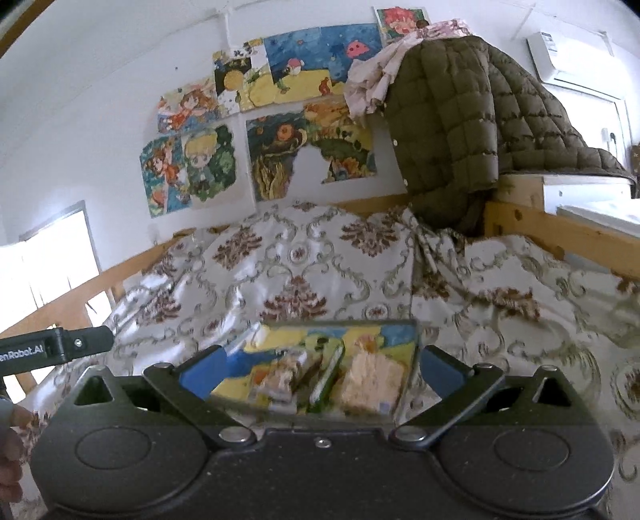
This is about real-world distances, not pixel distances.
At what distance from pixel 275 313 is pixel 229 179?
79.9 cm

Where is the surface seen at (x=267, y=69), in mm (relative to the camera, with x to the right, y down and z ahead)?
(-251, -910, 1069)

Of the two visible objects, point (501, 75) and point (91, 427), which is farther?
point (501, 75)

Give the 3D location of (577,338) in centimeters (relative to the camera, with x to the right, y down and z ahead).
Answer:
(29.1, 7.2, 24.7)

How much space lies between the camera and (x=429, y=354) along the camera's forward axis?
0.370 feet

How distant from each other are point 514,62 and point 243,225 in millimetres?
1120

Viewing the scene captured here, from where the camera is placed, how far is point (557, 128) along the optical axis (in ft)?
1.923

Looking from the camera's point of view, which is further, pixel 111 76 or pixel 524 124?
pixel 111 76

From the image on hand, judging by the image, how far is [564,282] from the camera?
1.211 ft

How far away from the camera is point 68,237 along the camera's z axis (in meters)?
1.321

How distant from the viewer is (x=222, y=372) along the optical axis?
0.117 m

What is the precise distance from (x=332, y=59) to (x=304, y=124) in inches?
13.33

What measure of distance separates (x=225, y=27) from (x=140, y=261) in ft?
3.743

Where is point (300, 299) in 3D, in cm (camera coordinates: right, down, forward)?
(-5.8, 5.6, 73.0)

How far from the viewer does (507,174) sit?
0.608 meters

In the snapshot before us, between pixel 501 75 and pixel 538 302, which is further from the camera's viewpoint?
pixel 501 75

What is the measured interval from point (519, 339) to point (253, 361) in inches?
18.60

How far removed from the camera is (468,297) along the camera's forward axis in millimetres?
568

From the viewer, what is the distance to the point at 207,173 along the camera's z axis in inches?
48.12

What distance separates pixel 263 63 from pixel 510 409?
1432 mm

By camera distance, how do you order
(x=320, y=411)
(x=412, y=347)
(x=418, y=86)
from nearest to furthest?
(x=320, y=411)
(x=412, y=347)
(x=418, y=86)

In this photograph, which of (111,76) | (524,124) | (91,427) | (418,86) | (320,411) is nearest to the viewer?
(91,427)

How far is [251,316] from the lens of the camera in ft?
2.293
